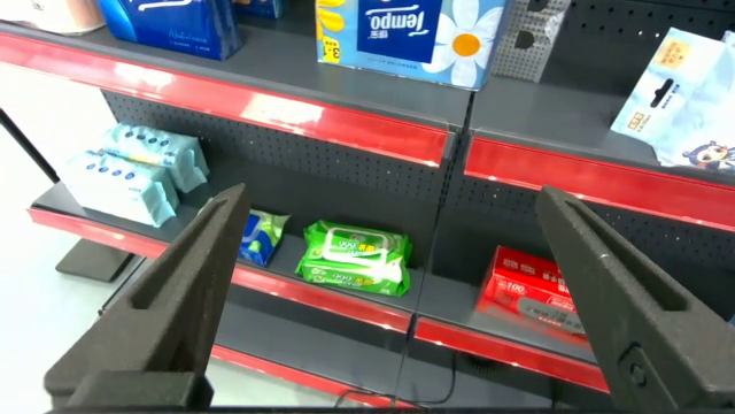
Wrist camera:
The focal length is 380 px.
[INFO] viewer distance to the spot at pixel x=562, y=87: 44 centimetres
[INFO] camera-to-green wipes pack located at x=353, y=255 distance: 65 centimetres
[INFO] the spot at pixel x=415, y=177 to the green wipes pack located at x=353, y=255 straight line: 19 centimetres
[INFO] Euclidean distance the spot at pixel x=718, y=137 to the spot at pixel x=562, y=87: 16 centimetres
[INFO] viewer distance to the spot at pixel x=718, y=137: 32 centimetres
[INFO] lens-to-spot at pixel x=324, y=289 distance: 66 centimetres
